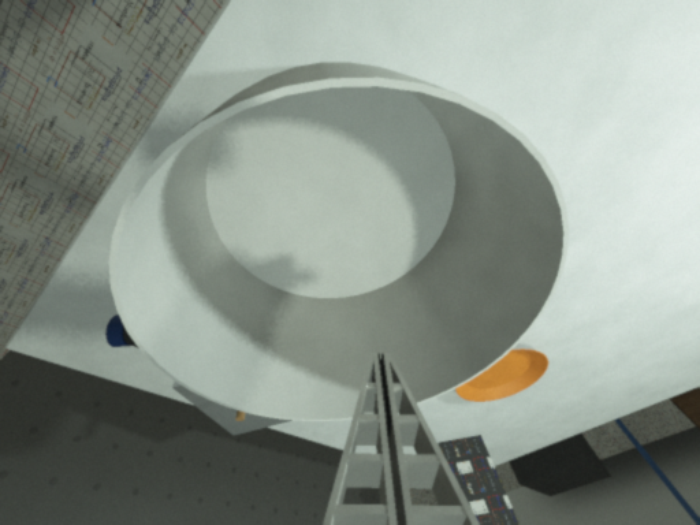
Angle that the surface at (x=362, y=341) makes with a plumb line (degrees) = 2
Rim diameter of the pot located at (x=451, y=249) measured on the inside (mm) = 215
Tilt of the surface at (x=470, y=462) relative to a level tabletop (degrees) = 90
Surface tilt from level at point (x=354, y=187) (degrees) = 0
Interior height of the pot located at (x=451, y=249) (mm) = 123
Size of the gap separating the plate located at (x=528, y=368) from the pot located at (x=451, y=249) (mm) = 193
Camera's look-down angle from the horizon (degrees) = 52
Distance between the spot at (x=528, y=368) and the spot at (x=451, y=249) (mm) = 315
